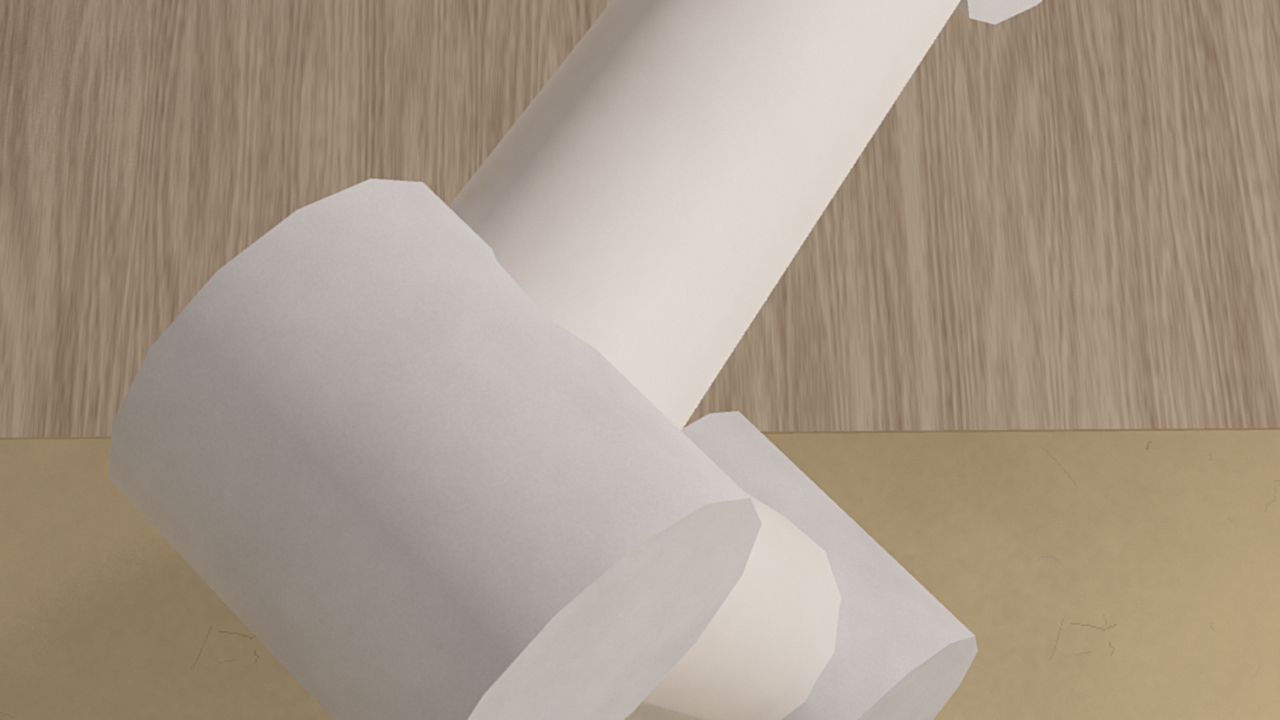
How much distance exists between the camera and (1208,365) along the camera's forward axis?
6.160ft

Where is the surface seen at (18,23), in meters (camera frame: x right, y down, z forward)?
(-0.432, -0.234, 1.986)

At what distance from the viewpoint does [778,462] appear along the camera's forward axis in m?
0.930

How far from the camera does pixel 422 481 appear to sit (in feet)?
1.952

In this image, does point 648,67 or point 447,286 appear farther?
point 648,67

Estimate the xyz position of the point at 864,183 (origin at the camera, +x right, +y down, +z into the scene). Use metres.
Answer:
(0.152, -0.120, 1.938)

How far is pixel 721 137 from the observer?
0.689 metres

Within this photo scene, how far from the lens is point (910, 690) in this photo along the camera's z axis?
2.944 ft

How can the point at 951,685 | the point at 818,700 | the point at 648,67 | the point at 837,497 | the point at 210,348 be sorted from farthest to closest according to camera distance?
the point at 837,497 > the point at 951,685 > the point at 818,700 > the point at 648,67 > the point at 210,348

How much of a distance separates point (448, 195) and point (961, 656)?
1056 millimetres

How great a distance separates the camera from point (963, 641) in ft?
2.967

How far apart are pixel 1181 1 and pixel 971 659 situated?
1165 millimetres

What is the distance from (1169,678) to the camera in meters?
1.047

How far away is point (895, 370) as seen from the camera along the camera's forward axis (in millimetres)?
1872

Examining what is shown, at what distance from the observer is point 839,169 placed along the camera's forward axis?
730 millimetres

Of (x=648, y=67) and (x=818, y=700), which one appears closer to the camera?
(x=648, y=67)

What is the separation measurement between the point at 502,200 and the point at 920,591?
0.297 m

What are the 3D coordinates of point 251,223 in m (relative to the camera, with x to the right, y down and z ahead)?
(-0.261, -0.092, 1.915)

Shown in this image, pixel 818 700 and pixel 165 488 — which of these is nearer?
pixel 165 488

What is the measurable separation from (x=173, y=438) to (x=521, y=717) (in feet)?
0.318

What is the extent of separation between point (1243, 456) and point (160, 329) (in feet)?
3.148

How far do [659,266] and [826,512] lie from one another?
0.274 m

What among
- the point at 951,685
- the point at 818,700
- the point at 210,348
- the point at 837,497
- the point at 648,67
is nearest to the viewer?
the point at 210,348
